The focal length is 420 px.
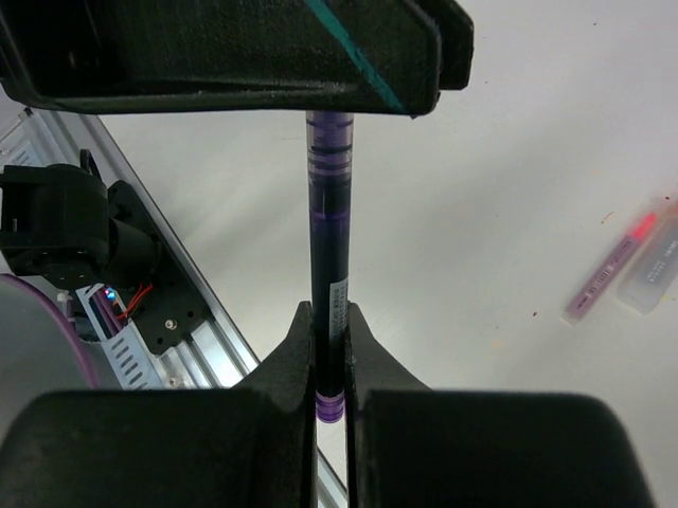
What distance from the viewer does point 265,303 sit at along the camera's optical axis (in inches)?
15.30

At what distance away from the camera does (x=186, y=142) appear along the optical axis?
1.511ft

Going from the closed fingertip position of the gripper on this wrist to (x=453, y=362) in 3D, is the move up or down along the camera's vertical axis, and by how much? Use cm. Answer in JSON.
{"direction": "down", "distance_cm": 6.6}

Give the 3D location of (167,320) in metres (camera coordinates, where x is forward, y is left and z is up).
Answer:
(0.396, 0.162, -0.063)

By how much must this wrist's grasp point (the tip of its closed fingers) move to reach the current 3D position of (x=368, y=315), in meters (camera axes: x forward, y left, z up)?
(0.211, -0.029, -0.032)

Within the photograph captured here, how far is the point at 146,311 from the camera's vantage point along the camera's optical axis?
1.341ft

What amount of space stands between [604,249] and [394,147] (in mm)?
196

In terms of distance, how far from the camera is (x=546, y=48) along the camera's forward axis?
37.7 centimetres

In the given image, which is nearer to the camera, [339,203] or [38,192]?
[339,203]

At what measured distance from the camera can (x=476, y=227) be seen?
0.354m

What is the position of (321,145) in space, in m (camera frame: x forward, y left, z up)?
(0.084, 0.003, 0.022)

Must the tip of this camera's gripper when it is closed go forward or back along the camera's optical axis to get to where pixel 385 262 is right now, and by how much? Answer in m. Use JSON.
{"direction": "forward", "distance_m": 0.219}

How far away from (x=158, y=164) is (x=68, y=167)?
14.6 cm

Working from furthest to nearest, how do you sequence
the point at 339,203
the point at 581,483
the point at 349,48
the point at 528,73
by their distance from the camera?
the point at 528,73 > the point at 339,203 > the point at 349,48 > the point at 581,483

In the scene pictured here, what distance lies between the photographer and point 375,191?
15.21 inches

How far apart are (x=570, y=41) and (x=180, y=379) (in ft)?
1.563

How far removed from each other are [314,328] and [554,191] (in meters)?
0.305

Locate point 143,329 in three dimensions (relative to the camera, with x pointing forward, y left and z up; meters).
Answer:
(0.405, 0.190, -0.073)

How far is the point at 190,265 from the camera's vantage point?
0.418 meters

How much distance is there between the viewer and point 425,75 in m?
0.062

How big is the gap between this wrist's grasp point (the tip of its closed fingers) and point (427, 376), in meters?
0.216

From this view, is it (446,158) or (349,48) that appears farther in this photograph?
(446,158)

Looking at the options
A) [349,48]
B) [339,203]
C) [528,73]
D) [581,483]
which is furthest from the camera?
[528,73]

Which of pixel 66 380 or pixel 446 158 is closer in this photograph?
pixel 446 158

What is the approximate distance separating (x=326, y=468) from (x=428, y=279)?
0.177m

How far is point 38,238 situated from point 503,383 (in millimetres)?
360

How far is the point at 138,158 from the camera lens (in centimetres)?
47.4
